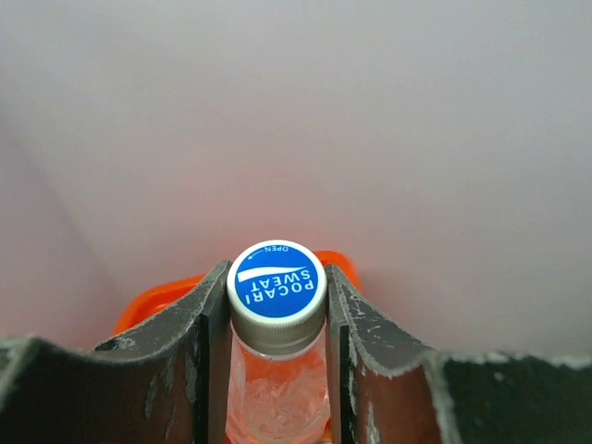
Q: Point (x=395, y=287) and point (x=193, y=145): which of them is farther from the lens?
A: point (x=395, y=287)
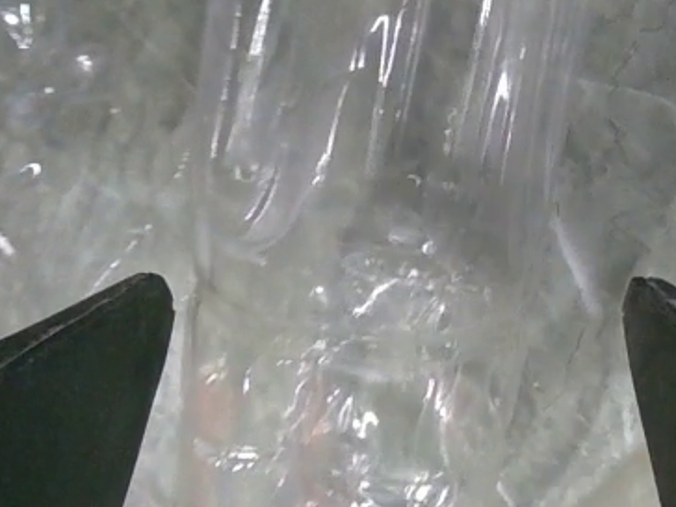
Q: Point (x=660, y=179) and point (x=179, y=455): which of them is farther from the lens?
A: point (x=179, y=455)
